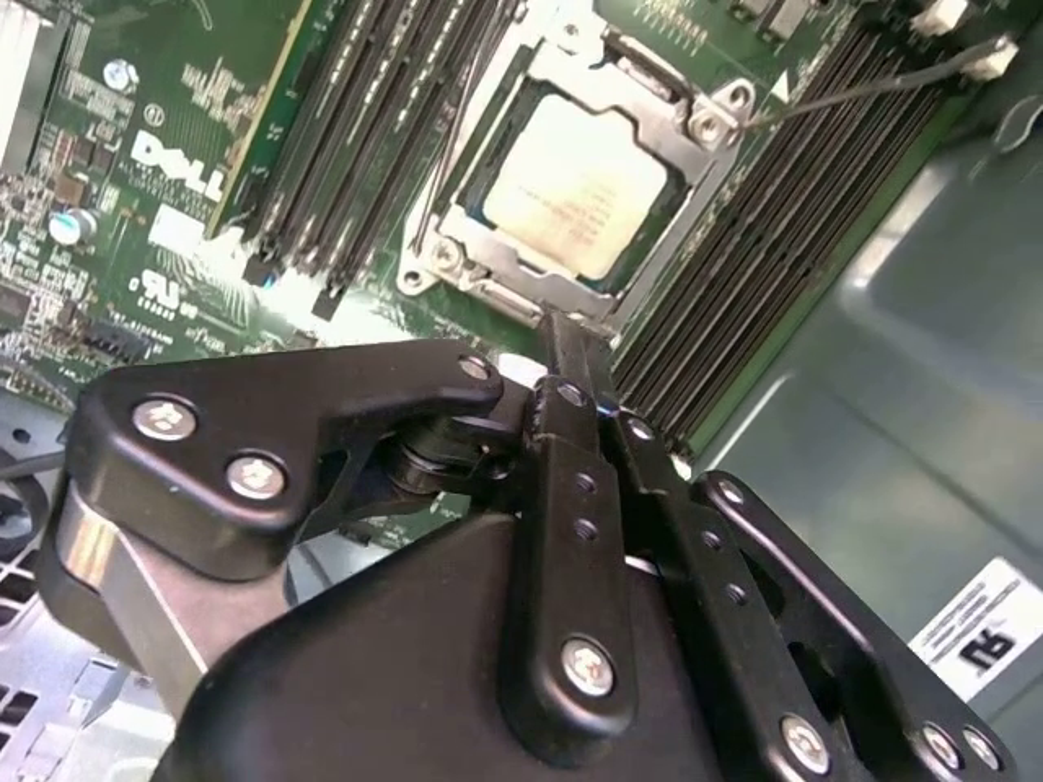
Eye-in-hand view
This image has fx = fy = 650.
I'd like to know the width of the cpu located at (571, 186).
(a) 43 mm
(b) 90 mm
a
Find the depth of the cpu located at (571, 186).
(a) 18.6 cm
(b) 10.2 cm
a
